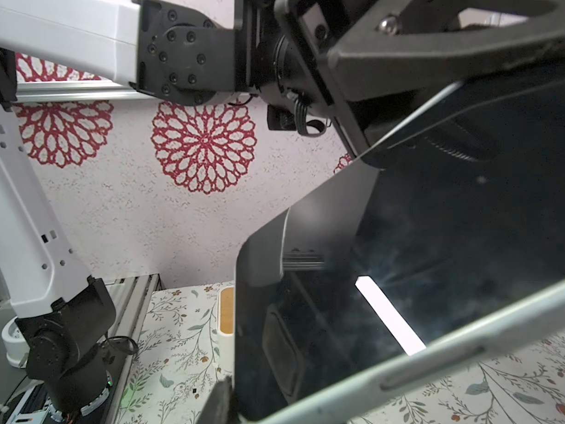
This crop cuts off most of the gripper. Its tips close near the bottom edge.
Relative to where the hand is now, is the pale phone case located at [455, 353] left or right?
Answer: right
